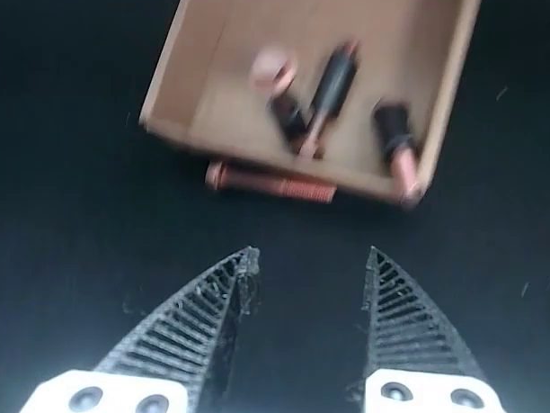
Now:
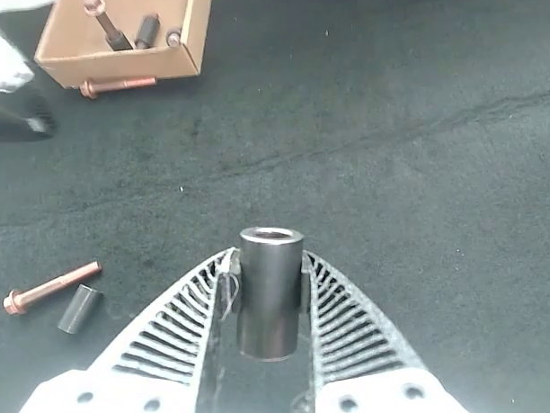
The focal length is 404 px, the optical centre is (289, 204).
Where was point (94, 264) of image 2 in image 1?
out of view
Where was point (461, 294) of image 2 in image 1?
out of view
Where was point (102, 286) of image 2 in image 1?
out of view
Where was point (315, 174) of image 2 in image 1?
out of view
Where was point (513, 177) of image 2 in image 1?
out of view
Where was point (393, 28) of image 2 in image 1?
out of view
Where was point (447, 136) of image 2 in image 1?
out of view
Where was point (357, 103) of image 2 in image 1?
out of view
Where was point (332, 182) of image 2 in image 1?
out of view
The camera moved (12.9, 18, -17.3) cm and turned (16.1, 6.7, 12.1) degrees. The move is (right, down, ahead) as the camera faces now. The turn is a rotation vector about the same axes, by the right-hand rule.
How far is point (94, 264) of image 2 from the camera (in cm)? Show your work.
Same point in image 1: out of view, so can't triangulate
Depth ≈ 31.9 cm
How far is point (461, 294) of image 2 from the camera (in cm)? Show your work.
Same point in image 1: out of view, so can't triangulate
Depth ≈ 27.1 cm
